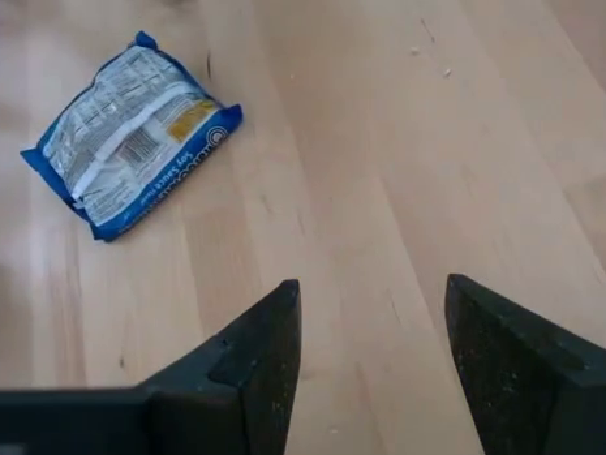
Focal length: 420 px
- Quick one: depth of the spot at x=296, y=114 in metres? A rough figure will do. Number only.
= 0.31
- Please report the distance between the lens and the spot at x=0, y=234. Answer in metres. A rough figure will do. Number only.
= 0.38
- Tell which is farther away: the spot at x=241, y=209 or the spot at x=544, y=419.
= spot at x=241, y=209
